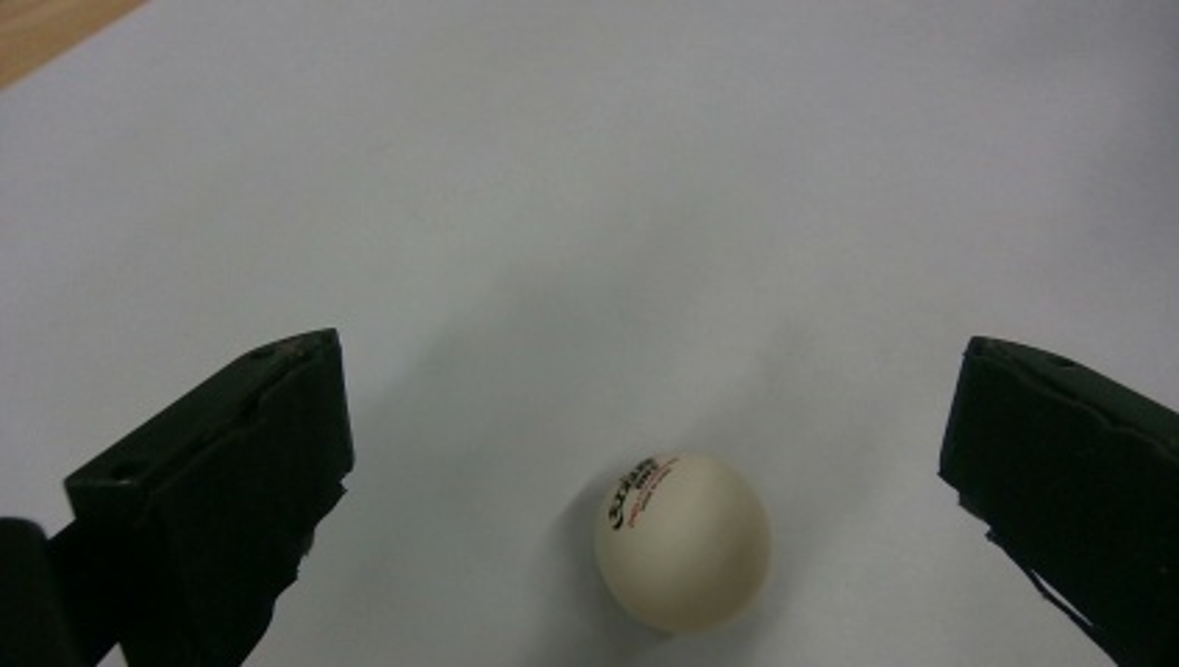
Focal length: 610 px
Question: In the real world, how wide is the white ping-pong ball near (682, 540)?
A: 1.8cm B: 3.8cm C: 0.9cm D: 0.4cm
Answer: B: 3.8cm

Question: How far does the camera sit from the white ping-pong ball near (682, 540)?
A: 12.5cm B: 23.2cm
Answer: A: 12.5cm

